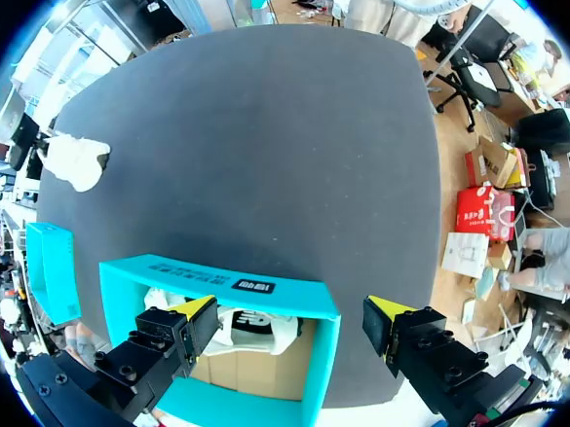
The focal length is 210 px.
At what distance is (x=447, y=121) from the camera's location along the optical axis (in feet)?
3.569

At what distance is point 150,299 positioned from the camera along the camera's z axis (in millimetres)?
290

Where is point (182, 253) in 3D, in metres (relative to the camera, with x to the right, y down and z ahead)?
(-0.200, 0.076, 0.361)

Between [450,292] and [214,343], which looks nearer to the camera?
[214,343]

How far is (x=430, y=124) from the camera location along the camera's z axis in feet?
1.134

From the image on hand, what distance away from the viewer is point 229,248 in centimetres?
35.5

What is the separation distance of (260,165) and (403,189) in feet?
0.888

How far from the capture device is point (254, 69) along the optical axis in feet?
1.255

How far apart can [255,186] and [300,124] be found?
14.4cm

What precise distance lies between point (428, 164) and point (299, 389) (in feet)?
1.782

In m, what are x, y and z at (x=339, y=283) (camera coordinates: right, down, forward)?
(0.095, 0.122, 0.337)

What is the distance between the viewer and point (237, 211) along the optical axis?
1.179 feet

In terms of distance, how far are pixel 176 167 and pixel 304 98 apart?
0.962 feet

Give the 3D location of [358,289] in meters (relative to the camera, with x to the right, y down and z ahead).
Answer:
(0.130, 0.135, 0.333)

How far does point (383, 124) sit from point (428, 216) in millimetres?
204

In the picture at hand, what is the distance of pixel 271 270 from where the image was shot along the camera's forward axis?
1.138ft

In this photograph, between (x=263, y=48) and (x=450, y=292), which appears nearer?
(x=263, y=48)

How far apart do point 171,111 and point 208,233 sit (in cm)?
30.8

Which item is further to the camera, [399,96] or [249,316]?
[399,96]

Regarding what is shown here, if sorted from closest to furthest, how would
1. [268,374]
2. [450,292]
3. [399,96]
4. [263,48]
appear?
[268,374] → [399,96] → [263,48] → [450,292]

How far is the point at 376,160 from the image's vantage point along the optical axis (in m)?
0.349

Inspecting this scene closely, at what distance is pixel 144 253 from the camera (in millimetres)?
368

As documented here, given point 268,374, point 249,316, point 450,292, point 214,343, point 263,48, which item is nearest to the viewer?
point 214,343
